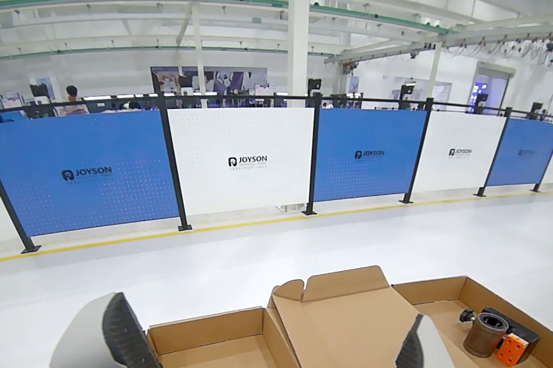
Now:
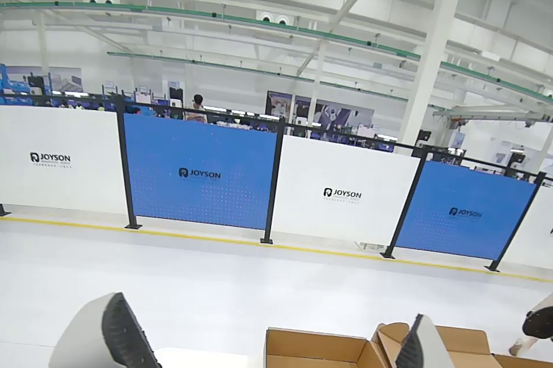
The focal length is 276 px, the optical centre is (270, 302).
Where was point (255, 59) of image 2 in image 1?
[127, 35]
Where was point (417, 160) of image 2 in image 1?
[311, 110]
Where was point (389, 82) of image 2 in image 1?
[273, 36]
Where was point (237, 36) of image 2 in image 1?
[98, 14]
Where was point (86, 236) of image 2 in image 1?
out of view
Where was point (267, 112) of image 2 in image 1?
[156, 89]
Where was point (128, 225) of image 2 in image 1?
[25, 249]
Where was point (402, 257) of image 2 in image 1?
[323, 210]
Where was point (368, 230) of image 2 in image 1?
[284, 192]
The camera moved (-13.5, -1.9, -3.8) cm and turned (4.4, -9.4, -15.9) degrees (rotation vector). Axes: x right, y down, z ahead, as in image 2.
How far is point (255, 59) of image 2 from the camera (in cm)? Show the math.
Match in image 1: (127, 35)
Lens distortion: too large to triangulate
Depth by eye ≈ 444.4 cm
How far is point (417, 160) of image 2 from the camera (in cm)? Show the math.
Match in image 1: (311, 110)
Lens distortion: too large to triangulate
Depth by eye ≈ 264.2 cm
